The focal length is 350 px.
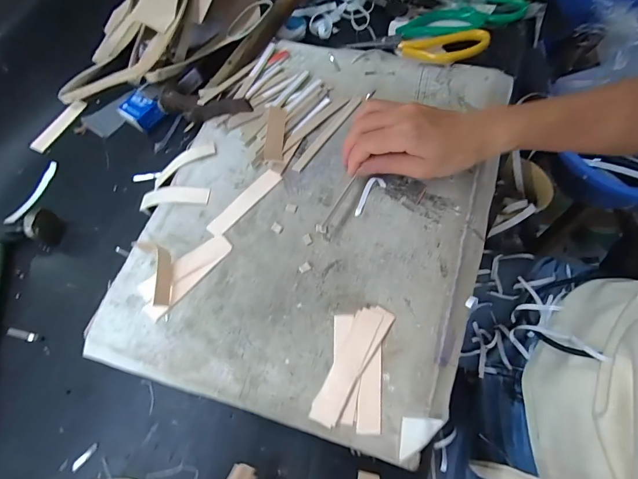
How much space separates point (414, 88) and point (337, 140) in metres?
0.107

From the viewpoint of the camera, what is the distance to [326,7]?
1.618 feet

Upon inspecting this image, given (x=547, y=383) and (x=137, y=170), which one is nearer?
(x=547, y=383)

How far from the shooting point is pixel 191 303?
0.316 metres

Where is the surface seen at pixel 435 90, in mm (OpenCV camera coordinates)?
(127, -162, 387)

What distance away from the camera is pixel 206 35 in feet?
1.642

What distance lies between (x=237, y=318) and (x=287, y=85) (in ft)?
0.894

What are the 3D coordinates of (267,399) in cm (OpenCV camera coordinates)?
(-4.0, 12.4, 27.7)

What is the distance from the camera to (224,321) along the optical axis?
307 millimetres

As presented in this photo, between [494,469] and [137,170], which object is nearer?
[494,469]

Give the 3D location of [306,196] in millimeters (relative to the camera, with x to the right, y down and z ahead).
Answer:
(-13, -43, 352)

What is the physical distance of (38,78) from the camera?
46.1 centimetres

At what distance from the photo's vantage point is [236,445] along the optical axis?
0.950ft

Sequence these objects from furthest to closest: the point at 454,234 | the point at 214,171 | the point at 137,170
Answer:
the point at 137,170 > the point at 214,171 > the point at 454,234

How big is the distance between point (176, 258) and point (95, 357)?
10.6 centimetres

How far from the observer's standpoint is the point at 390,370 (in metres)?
0.277

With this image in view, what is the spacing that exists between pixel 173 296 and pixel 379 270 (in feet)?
0.609

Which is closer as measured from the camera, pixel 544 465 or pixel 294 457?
pixel 294 457

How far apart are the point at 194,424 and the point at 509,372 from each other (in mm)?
315

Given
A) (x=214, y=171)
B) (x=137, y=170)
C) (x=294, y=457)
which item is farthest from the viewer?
(x=137, y=170)

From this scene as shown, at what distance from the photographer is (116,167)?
0.423 m

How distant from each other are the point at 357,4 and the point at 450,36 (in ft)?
0.458

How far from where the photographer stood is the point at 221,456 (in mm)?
287
